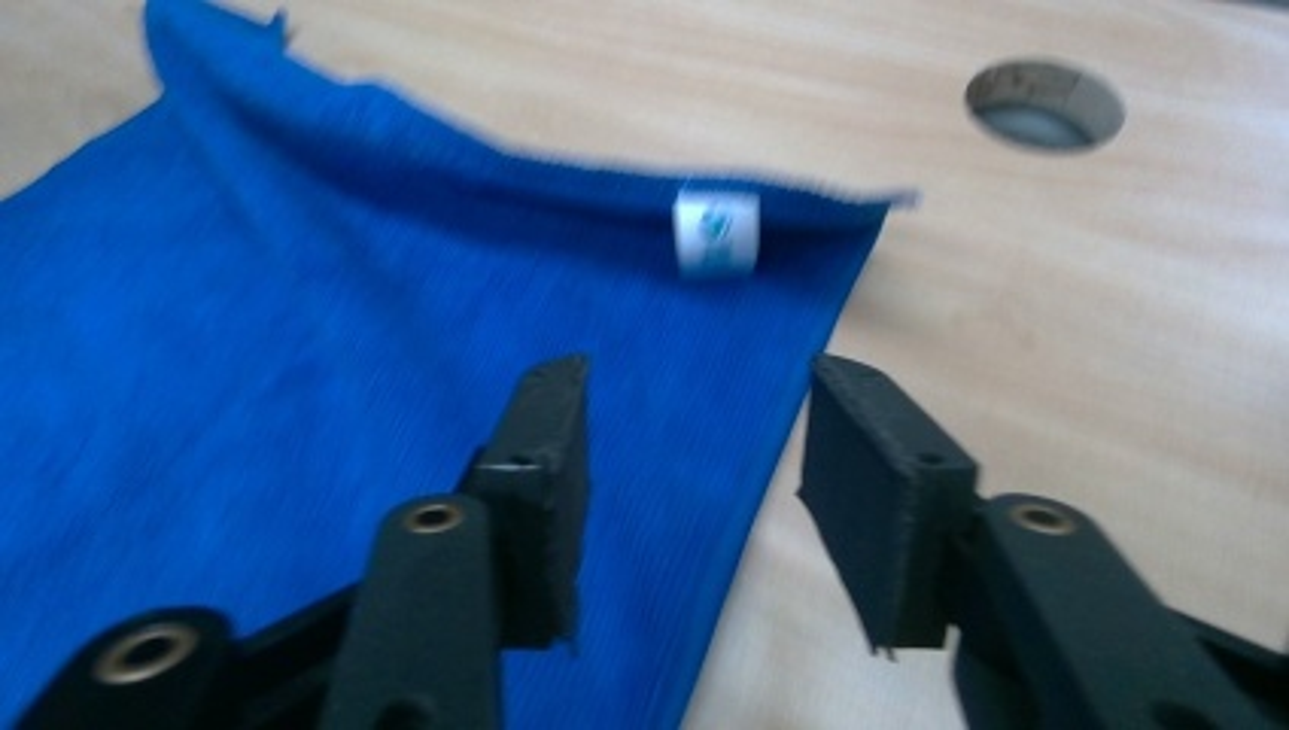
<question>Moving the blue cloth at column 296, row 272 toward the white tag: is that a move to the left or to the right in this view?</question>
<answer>right</answer>
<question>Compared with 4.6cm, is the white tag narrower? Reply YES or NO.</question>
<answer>YES</answer>
